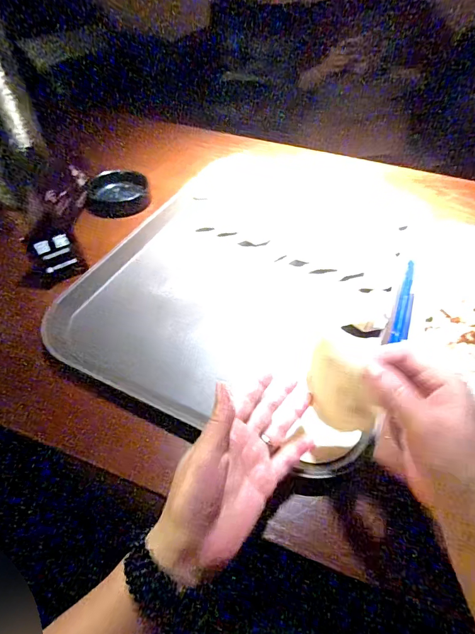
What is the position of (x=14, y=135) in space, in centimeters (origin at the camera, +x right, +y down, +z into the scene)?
(-31.0, -25.2, 51.3)

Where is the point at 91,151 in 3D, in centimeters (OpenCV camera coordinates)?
(-23.1, -26.1, 58.3)

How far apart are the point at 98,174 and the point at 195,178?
0.161m

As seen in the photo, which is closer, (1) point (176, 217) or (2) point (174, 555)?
(2) point (174, 555)

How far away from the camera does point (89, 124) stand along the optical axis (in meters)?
0.567

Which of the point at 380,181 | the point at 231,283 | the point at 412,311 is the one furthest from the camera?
the point at 380,181

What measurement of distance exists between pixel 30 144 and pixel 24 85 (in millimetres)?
72

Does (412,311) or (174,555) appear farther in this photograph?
(412,311)

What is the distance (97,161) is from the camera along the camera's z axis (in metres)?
0.592

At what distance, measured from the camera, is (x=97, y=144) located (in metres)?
0.585

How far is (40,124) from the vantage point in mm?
530

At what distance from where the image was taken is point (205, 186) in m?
0.631

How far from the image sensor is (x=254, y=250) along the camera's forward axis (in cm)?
52.8

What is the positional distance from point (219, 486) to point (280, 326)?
0.764 feet

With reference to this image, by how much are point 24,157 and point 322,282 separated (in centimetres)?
45.8

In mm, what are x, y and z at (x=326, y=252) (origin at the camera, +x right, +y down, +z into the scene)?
(126, -91, 521)

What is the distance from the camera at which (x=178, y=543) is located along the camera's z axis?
23.8 centimetres

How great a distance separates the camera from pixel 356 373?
267mm

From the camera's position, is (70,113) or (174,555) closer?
(174,555)

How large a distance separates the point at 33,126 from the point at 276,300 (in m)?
0.425

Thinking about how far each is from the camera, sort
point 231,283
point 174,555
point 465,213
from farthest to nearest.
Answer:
point 465,213 > point 231,283 > point 174,555

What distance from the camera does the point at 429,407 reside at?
23.8 cm

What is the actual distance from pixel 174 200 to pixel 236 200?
101 millimetres
